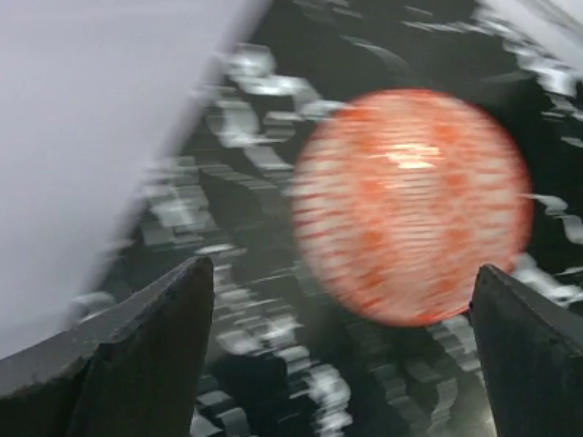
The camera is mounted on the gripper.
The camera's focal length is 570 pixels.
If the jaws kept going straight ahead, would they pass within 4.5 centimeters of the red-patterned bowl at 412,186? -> No
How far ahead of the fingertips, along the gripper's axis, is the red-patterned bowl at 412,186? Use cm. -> 12.5 centimeters
